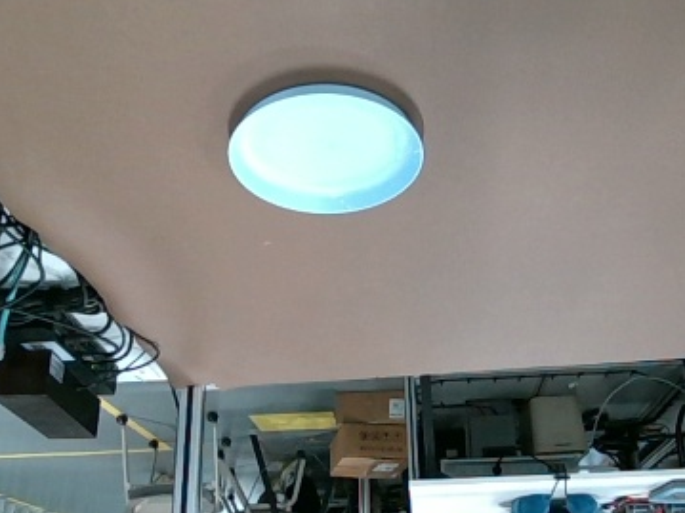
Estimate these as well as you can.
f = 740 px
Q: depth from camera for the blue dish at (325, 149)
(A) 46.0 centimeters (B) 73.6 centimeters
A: (B) 73.6 centimeters
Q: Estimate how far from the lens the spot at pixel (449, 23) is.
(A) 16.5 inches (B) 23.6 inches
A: (B) 23.6 inches
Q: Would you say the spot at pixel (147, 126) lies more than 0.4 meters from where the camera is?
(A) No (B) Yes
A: (B) Yes
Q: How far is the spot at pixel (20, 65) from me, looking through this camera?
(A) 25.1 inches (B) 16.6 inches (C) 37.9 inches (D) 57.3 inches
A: (A) 25.1 inches
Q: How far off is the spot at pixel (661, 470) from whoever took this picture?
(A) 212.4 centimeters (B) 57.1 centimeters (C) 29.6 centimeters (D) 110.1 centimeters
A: (A) 212.4 centimeters
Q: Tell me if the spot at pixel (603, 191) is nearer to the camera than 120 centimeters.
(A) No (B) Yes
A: (B) Yes
